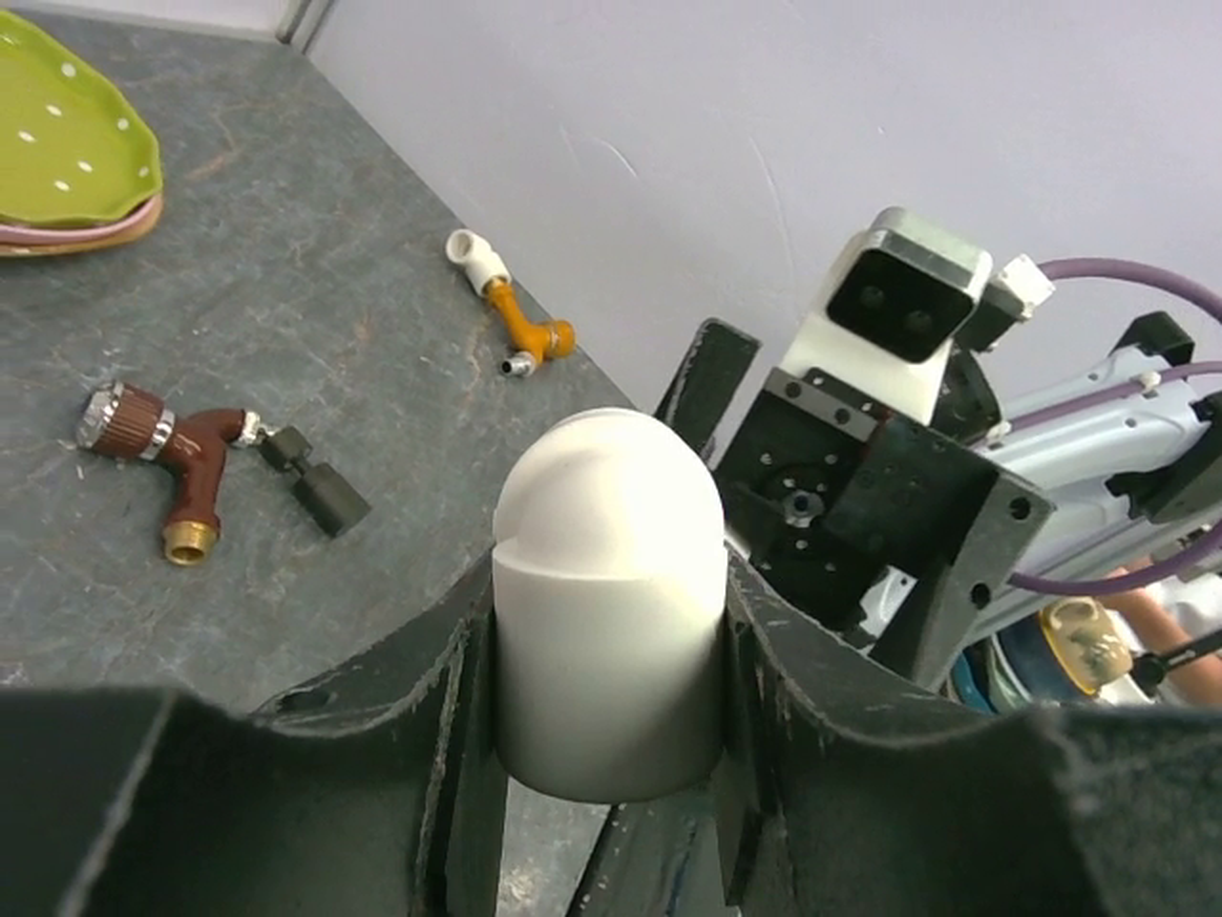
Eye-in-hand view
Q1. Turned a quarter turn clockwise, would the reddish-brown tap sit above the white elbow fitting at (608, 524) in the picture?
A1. yes

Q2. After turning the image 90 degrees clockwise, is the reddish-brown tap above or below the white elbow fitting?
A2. above

